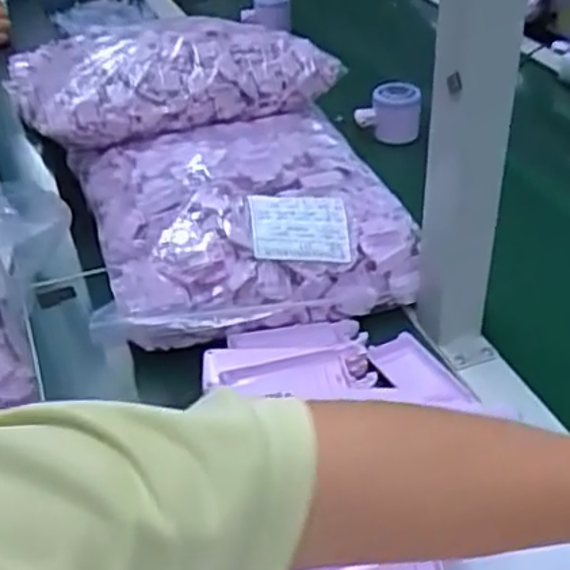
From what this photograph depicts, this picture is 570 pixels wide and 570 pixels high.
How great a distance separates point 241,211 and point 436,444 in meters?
0.35

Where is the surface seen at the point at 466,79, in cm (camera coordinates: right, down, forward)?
(11.6, -12.9, 50.1)

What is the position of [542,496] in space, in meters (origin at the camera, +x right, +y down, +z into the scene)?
(0.109, 0.089, 0.318)

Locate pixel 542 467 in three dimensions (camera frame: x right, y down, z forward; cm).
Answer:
(10.8, 7.7, 31.7)

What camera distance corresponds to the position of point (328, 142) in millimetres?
729

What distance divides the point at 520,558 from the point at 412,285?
0.881 ft

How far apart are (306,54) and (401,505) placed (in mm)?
573

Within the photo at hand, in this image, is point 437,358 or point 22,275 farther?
point 22,275

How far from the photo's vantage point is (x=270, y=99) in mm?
787

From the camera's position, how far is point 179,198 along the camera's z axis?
65.6 cm

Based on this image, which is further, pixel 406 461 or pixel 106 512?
pixel 406 461

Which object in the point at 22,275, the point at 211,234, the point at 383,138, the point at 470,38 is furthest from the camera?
the point at 383,138

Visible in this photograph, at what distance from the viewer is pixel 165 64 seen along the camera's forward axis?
0.74 metres

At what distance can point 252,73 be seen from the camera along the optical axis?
0.77m

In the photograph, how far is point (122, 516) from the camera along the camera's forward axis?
0.24 m

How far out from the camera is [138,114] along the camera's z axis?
0.74 m

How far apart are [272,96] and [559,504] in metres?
0.56

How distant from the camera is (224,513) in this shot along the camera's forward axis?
263 millimetres

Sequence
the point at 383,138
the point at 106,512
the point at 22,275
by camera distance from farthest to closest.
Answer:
the point at 383,138 → the point at 22,275 → the point at 106,512

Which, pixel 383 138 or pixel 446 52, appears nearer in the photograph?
pixel 446 52

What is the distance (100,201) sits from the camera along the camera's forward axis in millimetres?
714

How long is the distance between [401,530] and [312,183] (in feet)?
1.31

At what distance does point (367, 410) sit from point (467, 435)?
0.04 m
